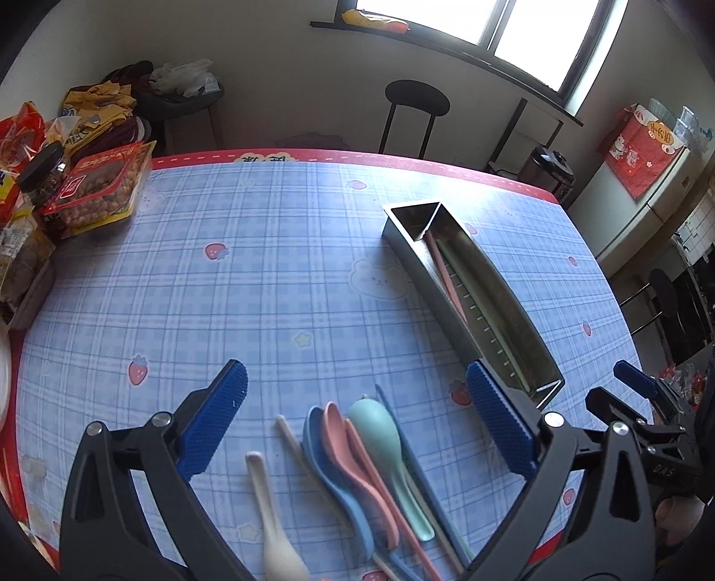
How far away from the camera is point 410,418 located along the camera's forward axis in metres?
0.233

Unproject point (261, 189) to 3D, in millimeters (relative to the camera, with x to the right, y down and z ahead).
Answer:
(-136, -138, 357)

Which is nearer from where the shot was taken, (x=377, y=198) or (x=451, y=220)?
(x=451, y=220)

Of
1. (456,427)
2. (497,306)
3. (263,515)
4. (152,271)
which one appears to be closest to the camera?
(263,515)

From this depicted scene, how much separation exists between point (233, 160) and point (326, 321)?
1.040 ft

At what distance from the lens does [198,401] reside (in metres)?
0.076

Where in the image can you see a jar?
(43,173)

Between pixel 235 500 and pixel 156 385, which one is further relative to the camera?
pixel 156 385

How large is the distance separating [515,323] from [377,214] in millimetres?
230

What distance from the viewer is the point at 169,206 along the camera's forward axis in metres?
0.310

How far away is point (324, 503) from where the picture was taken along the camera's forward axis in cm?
17.7

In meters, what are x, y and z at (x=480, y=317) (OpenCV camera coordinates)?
(0.150, 0.036, 0.312)

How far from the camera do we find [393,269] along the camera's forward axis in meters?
0.324

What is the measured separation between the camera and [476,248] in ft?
1.042

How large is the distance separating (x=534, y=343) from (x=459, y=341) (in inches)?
3.93

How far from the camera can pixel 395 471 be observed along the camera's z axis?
0.192m

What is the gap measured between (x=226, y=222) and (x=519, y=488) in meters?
0.466

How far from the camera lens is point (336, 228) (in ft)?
1.122
